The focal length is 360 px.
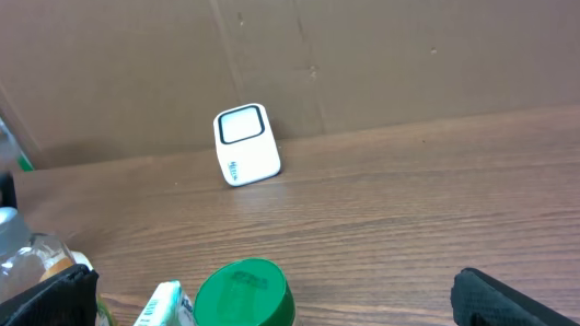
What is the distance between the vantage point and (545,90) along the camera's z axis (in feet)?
1.750

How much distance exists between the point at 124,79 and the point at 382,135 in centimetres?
53.2

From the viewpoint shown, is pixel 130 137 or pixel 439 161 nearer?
pixel 439 161

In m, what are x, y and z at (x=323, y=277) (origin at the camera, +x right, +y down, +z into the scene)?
(0.032, 0.111, 0.347)

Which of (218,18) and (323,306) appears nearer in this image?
(323,306)

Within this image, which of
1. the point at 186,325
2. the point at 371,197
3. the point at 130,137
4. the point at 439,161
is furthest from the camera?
the point at 130,137

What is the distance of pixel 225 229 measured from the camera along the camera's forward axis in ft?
1.509

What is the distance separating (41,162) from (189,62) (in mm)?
618

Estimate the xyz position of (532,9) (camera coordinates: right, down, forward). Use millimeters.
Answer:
(332, -211, 482)

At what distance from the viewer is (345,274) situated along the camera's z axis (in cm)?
34.4

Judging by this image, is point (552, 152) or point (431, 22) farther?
point (431, 22)

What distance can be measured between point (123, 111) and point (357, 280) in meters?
0.655

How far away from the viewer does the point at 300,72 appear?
2.000ft

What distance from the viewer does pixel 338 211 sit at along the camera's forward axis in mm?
436

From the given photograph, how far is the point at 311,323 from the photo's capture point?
30.4 cm

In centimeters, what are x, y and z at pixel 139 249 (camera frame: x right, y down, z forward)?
(-19.8, 11.4, 46.4)

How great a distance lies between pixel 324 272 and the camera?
0.351 metres

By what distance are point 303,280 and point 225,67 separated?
431 millimetres

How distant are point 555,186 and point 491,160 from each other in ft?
0.267

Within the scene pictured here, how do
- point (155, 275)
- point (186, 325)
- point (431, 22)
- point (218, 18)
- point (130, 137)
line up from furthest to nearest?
point (130, 137) > point (218, 18) > point (431, 22) > point (155, 275) > point (186, 325)

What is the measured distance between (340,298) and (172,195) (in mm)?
365

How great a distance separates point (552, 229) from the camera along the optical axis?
1.087ft

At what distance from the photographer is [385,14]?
1.739 feet
